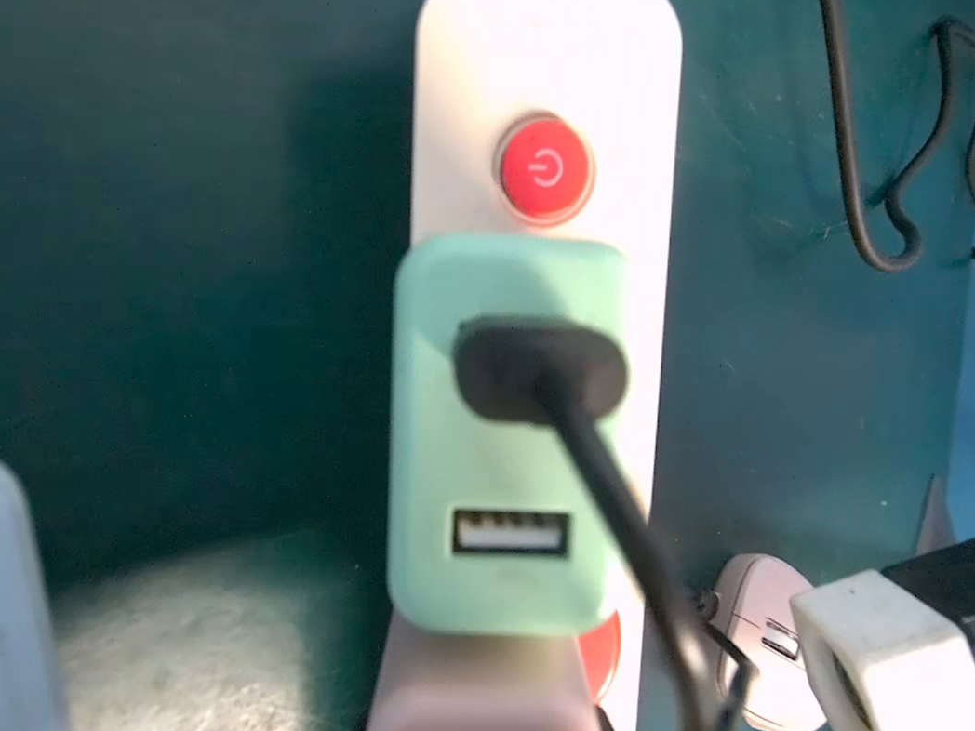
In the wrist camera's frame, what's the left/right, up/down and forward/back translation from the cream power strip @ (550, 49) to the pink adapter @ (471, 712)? 0.5 inches to the left, then 3.2 inches down, then 1.0 inches back
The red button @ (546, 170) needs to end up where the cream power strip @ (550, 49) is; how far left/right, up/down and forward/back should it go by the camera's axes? 0.0 inches to the right, then 0.7 inches up, then 0.0 inches forward
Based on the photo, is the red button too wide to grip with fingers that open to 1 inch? no
